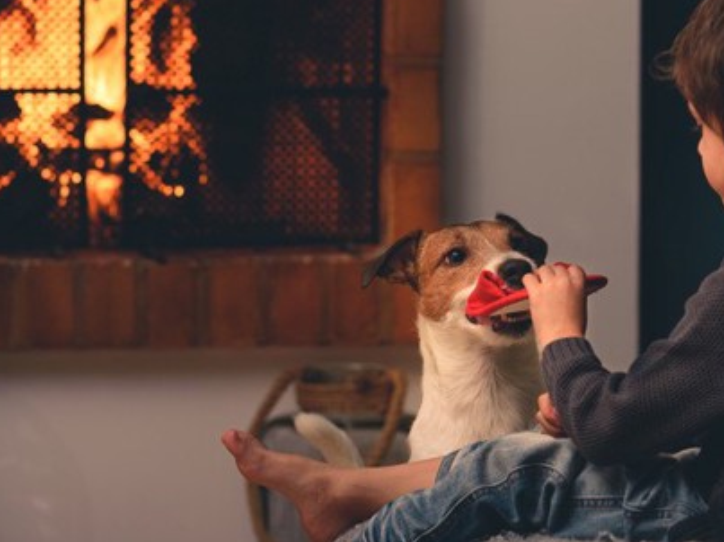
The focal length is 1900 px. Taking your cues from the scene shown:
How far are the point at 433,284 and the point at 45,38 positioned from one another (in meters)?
1.05

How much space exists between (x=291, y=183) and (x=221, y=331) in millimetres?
300

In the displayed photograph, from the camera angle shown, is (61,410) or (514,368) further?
(61,410)

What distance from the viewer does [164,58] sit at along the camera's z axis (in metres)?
3.33

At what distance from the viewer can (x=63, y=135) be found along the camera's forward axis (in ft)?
10.9

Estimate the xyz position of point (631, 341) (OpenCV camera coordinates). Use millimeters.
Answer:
(487, 128, 3433)

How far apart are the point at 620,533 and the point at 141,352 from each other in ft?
5.06

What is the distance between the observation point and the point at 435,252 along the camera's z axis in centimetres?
263

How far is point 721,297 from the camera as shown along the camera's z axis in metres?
1.83

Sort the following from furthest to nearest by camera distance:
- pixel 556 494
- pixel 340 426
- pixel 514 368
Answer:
pixel 340 426, pixel 514 368, pixel 556 494

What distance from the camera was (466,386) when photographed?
2523 millimetres

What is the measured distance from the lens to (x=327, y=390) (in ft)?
10.5

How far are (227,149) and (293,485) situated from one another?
123cm

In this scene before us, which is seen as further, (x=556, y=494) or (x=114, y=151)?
(x=114, y=151)

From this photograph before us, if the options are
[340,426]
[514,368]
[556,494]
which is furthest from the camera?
[340,426]

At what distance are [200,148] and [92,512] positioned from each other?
2.19 feet

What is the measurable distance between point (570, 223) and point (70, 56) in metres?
0.93

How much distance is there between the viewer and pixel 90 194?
3.34 m

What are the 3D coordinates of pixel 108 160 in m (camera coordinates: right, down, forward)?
(-0.44, -0.19, 3.33)

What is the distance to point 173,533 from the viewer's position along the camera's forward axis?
11.1 ft

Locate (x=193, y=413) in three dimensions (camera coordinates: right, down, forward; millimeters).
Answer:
(-298, 252, 3364)

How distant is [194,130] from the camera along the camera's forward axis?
3351 millimetres
